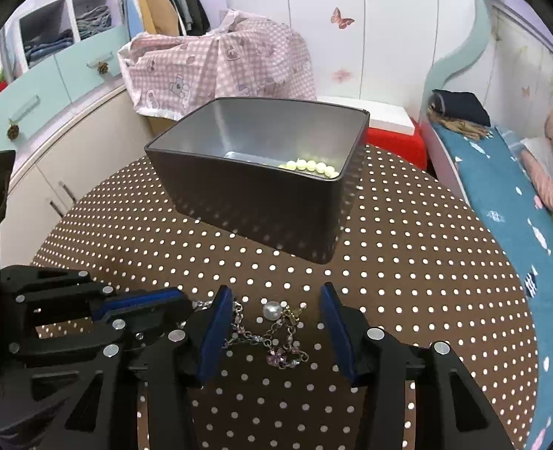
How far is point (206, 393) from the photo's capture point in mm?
98

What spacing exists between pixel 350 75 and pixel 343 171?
1338 mm

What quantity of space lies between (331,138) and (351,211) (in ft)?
0.20

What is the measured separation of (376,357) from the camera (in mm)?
63

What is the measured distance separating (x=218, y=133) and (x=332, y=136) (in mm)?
114

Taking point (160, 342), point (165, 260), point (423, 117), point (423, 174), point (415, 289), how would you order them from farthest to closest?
1. point (423, 117)
2. point (423, 174)
3. point (165, 260)
4. point (415, 289)
5. point (160, 342)

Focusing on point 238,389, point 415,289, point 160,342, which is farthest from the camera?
point 415,289

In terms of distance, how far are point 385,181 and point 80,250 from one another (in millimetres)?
315

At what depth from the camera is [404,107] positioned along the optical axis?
109.4 centimetres

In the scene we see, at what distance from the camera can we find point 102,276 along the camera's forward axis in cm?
15.5

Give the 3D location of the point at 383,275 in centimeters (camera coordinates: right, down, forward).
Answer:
(7.0, 3.2, 13.6)

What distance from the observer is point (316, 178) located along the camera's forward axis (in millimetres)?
97

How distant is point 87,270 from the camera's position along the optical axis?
0.529 feet

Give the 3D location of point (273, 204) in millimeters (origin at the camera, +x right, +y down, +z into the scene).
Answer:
(-2, -11, 124)

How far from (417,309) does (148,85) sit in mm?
950

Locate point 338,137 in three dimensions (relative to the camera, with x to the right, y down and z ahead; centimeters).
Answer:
(5.0, -7.0, 17.1)

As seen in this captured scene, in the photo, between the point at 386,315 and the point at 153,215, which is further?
the point at 153,215

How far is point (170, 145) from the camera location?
16.6 centimetres

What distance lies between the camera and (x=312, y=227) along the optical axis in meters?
0.12

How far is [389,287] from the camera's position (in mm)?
129

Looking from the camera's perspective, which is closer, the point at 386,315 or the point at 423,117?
the point at 386,315

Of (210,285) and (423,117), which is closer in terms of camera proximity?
(210,285)
